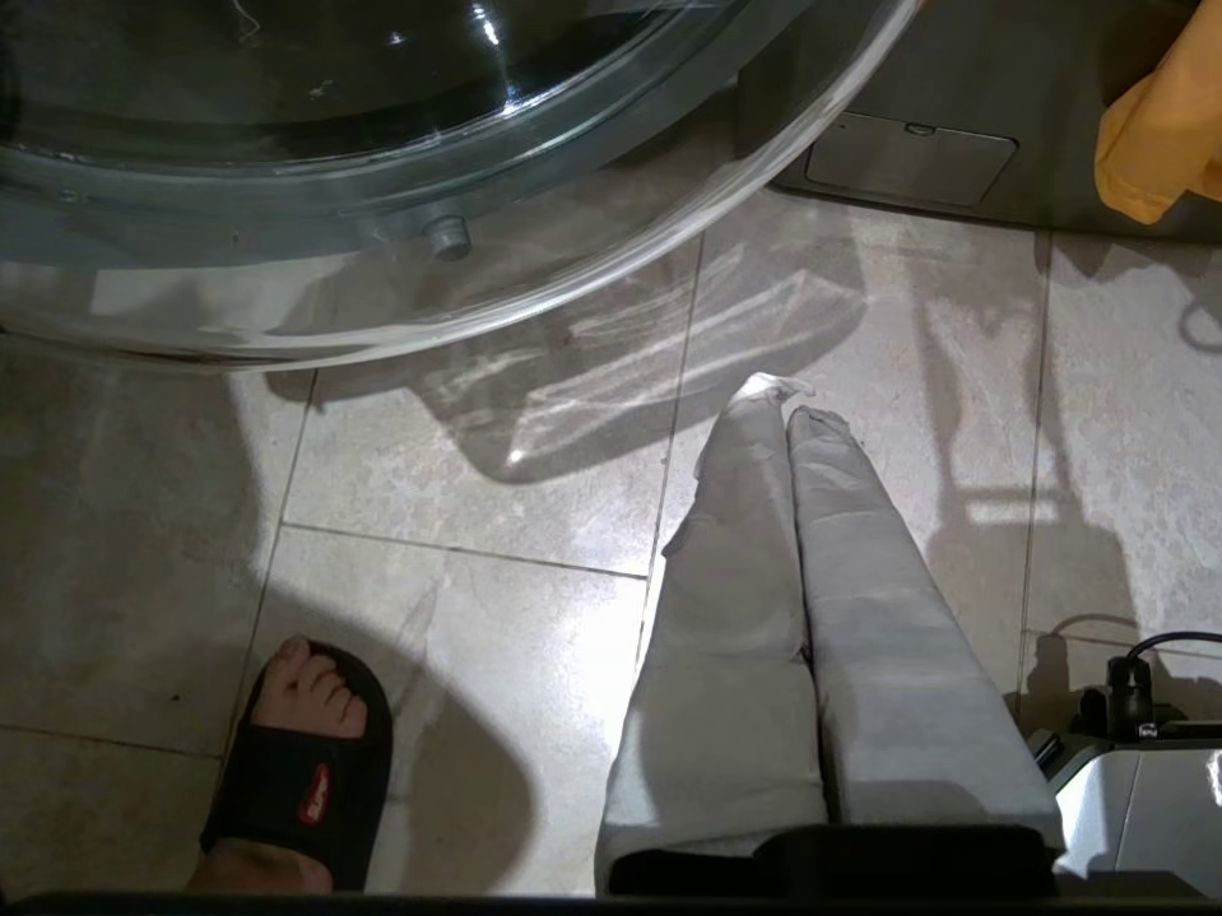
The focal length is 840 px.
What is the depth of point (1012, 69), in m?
0.59
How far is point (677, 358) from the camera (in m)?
0.78
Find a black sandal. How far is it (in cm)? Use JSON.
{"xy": [302, 790], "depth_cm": 64.7}
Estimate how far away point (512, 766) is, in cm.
71.5
